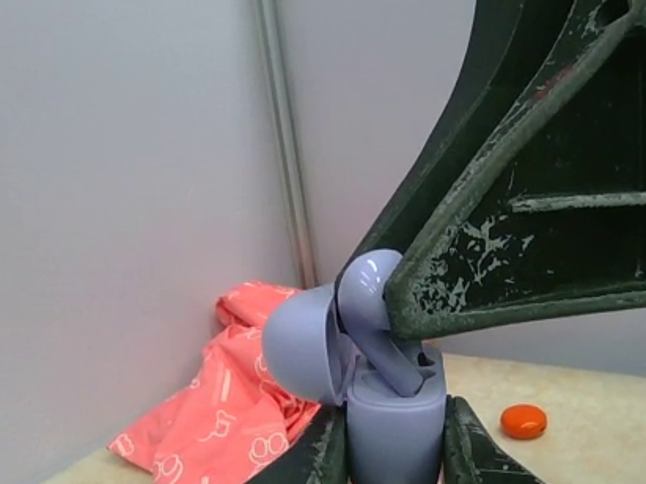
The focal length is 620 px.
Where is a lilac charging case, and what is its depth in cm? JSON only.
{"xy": [395, 432], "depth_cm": 11.6}
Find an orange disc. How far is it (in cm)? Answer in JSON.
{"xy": [524, 421], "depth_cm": 64.1}
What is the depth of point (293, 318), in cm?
12.3
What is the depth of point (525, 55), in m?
0.144
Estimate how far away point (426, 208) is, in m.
0.134
